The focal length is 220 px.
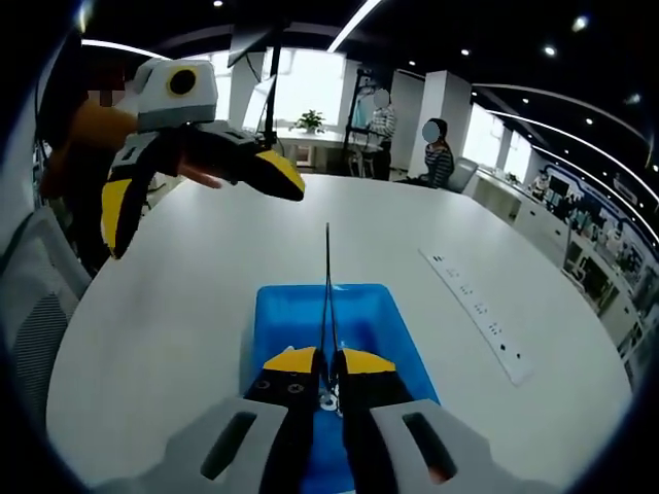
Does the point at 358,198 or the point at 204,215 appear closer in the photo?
the point at 204,215

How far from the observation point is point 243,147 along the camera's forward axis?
0.142m

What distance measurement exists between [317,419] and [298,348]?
0.073 m

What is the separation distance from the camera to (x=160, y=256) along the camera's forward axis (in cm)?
26.3

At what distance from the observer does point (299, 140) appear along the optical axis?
193.5 cm

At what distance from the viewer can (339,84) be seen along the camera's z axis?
3238 mm

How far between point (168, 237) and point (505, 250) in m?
0.772

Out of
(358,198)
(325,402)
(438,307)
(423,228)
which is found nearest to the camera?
(325,402)

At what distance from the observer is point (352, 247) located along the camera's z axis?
1.171ft

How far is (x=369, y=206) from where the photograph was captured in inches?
20.47

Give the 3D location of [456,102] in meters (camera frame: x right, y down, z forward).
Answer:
(2.312, -2.740, 2.791)

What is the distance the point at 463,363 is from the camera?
0.613 ft

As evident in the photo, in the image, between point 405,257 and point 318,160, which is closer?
point 405,257

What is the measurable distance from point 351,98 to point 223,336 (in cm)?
444.8

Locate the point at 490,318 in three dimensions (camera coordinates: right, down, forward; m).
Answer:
(0.235, 0.099, 0.246)

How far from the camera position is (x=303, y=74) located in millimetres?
3023

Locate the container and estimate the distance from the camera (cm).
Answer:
(288,320), 20.2 cm

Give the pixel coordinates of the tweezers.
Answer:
(328, 279)

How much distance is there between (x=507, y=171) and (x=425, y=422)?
5970 mm
